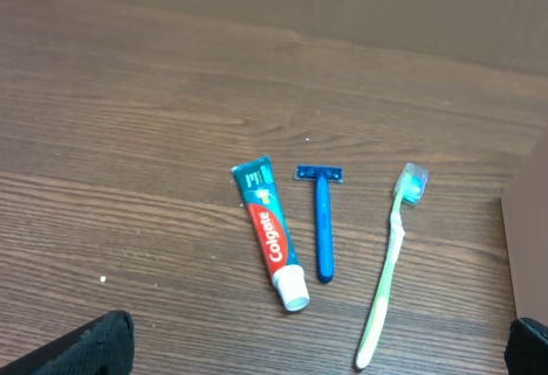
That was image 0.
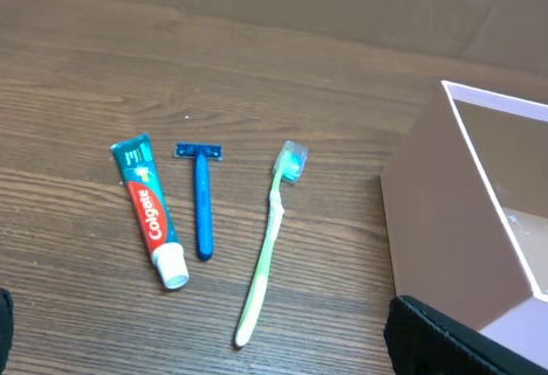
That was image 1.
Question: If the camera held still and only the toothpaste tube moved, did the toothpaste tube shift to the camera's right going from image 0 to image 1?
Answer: No

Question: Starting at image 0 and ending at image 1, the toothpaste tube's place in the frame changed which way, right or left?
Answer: Left

